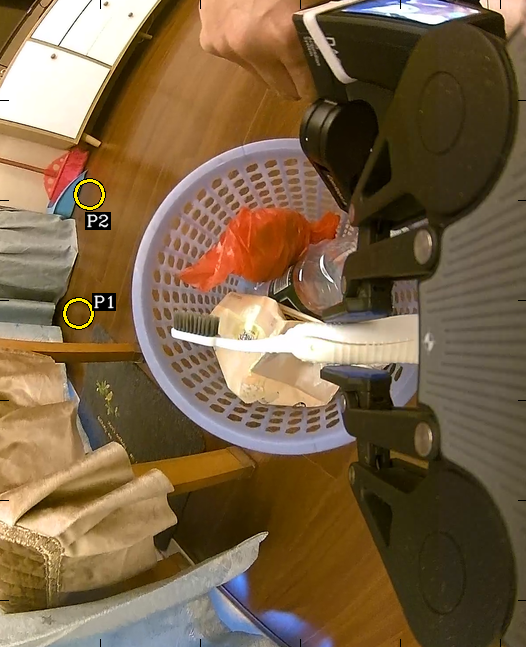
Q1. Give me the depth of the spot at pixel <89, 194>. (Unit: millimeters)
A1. Close to 1140 millimeters.

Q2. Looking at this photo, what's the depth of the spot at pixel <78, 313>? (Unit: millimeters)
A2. 1037 millimeters or so.

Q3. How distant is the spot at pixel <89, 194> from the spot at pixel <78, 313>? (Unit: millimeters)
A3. Somewhere around 508 millimeters.

